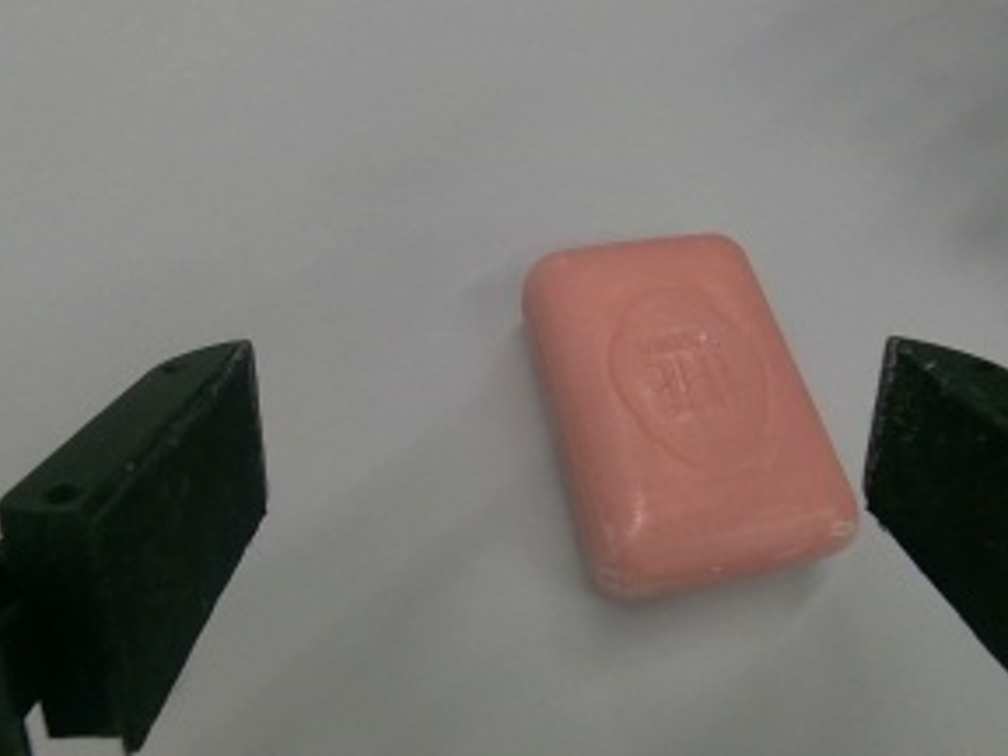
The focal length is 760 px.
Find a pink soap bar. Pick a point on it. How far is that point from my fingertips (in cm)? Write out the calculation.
Where the fingertips would meet: pixel (555, 379), depth ~ 11.2 cm
Pink soap bar: pixel (712, 491), depth ~ 14.2 cm
Forward = object depth - fingertip depth = 14.2 - 11.2 = 3.0 cm
Right of the fingertips ~ 3.2 cm
Down from the fingertips ~ 2.3 cm
Total distance = sqrt(forward**2 + right**2 + down**2) = sqrt(3.0**2 + 3.2**2 + 2.3**2) = 5.0 cm
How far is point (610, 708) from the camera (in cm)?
14.7
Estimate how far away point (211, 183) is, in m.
0.212
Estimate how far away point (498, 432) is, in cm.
17.6
